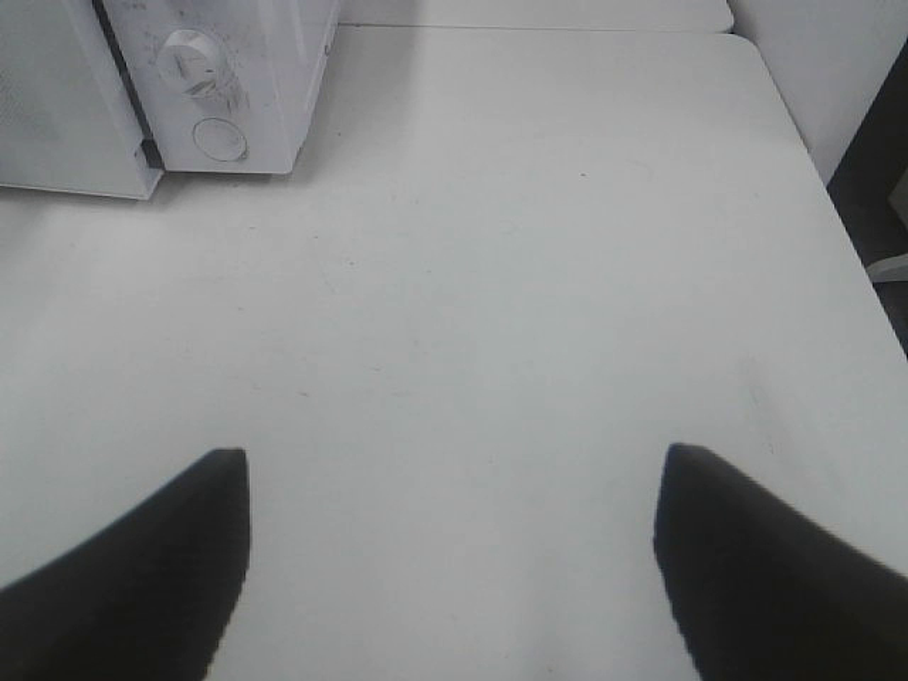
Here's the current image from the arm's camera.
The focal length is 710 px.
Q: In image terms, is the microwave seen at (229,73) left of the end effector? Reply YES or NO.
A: YES
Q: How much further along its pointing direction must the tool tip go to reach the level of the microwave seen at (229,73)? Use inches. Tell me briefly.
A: The gripper's remaining advance to be level with the microwave seen at (229,73) is 15.1 in.
